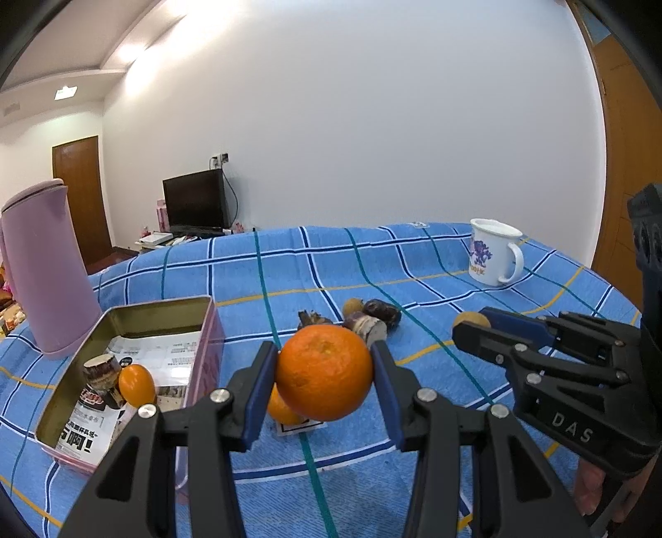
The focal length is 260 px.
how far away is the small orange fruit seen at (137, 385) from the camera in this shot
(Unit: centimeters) Around 15.2 centimeters
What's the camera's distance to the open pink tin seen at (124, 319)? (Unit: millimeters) Around 233 millimeters
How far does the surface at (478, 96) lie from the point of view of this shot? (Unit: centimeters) Around 82.3 centimeters
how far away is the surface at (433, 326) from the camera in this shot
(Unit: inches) Around 10.2 inches
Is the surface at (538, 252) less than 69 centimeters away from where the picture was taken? Yes
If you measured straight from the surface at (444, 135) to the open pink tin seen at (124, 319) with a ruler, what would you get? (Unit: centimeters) Around 138.0 centimeters
